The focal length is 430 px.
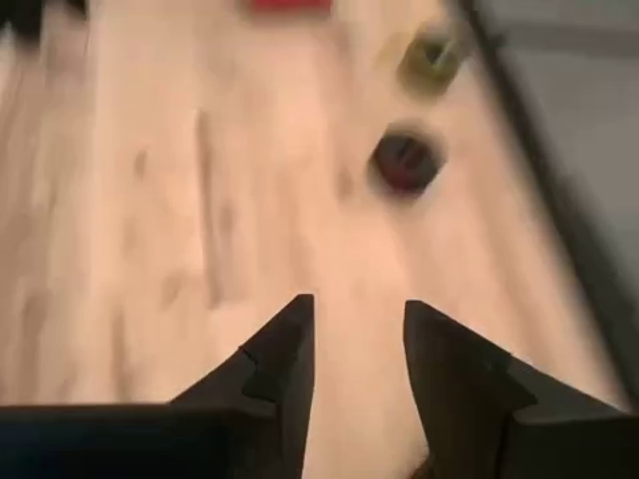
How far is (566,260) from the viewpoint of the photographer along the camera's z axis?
0.450 m

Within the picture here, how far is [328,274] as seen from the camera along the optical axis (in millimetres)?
381

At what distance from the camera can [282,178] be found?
41.2 centimetres

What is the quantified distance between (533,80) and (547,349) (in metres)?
1.752

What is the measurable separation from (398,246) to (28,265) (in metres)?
0.307

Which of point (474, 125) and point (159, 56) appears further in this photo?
point (474, 125)

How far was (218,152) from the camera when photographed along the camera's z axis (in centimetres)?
40.8

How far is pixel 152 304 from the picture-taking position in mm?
335

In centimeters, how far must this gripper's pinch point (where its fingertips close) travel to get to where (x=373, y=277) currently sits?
28.4

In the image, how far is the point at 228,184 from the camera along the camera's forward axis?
0.396 metres

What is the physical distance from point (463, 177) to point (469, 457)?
43.0cm

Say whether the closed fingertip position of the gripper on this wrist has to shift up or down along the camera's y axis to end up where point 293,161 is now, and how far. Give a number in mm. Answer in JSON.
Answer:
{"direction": "up", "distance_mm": 95}

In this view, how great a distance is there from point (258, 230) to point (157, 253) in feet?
0.283

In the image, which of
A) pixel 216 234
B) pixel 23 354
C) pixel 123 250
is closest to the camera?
pixel 23 354

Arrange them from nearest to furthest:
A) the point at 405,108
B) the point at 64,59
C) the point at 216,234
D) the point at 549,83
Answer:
1. the point at 216,234
2. the point at 64,59
3. the point at 405,108
4. the point at 549,83

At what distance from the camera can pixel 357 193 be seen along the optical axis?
42.4 cm

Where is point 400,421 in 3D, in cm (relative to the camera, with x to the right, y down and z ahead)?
(6.4, 14.4, 34.0)

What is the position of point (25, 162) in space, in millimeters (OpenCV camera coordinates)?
(-245, -64, 360)

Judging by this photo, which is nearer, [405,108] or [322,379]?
[322,379]

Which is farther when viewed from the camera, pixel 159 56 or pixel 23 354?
pixel 159 56

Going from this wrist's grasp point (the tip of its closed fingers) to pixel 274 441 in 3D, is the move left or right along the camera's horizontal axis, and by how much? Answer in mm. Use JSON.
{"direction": "left", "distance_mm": 17}

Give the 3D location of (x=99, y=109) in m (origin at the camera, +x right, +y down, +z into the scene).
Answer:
(-0.203, -0.120, 0.398)

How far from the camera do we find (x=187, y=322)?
33.5 centimetres

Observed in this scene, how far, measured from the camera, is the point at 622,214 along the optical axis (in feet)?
5.220

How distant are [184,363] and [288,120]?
256mm

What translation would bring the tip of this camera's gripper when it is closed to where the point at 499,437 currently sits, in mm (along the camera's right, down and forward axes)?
(15, 9, -48)

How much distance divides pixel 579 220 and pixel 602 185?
1.421 metres
